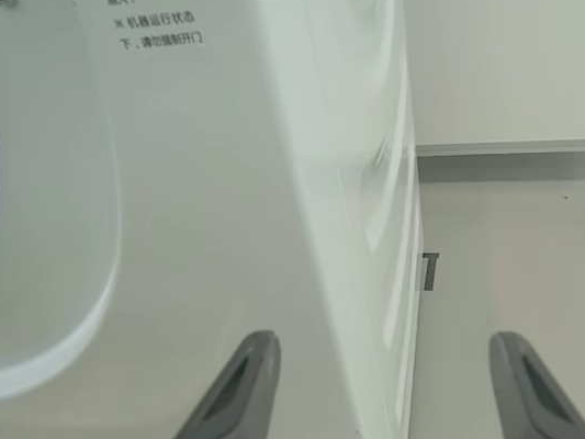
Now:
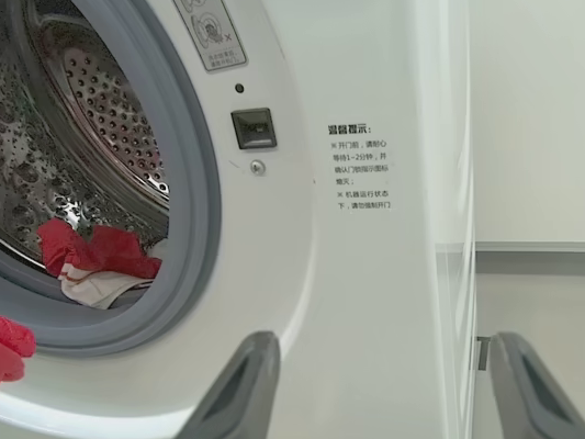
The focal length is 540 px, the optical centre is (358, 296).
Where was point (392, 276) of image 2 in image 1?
[230, 159]
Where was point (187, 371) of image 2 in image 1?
[12, 313]
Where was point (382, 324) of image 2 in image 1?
[233, 234]
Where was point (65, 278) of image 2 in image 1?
out of view
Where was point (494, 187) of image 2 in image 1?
[440, 80]
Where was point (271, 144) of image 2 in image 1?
out of view
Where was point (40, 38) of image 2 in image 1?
out of view
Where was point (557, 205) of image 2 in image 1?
[511, 100]
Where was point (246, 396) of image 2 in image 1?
on the gripper
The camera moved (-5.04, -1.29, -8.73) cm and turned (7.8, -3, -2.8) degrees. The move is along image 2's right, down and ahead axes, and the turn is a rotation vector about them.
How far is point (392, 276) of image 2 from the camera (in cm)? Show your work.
Match in image 1: (230, 159)
Lens distortion: small
Without the rotation = (230, 159) rotated by (-7.8, 3, 2.8) degrees = (267, 231)
Disparity in x = 267 - 392 = -125 px
Pixels from centre = 267 - 358 = -91 px
Depth = (focal length × move right - pixels from centre × move ahead) / disparity = (540 × (-5.04) - (-91) × (-8.73)) / (-125) = (-2721.6 - 794.43) / (-125) = -3516.03 / (-125) = 28.1 cm
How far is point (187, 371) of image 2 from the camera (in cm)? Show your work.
Match in image 1: (12, 313)
Lens distortion: small
Without the rotation = (12, 313) rotated by (-7.8, 3, 2.8) degrees = (45, 370)
Disparity in x = 45 - 187 = -142 px
Pixels from centre = 45 - 358 = -313 px
Depth = (focal length × move right - pixels from centre × move ahead) / disparity = (540 × (-5.04) - (-313) × (-8.73)) / (-142) = (-2721.6 - 2732.49) / (-142) = -5454.09 / (-142) = 38.4 cm
